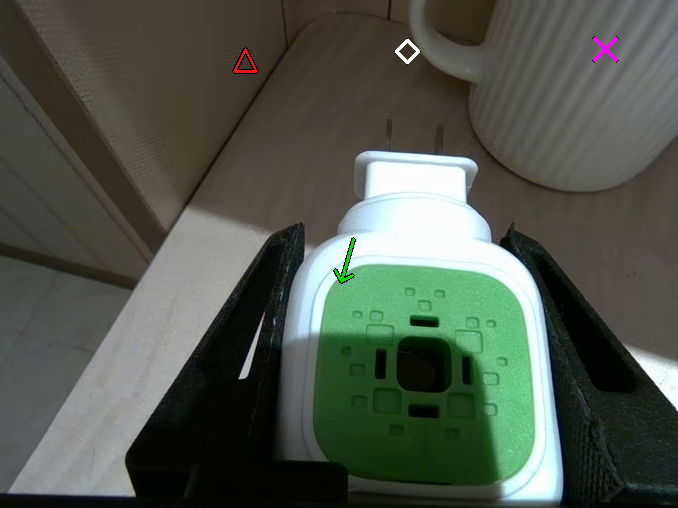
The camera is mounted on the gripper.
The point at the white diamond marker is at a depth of 247mm.
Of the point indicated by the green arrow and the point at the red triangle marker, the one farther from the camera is the point at the red triangle marker.
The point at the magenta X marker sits 143mm from the camera.
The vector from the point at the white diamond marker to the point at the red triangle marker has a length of 89mm.
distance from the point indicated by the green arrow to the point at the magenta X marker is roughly 122mm
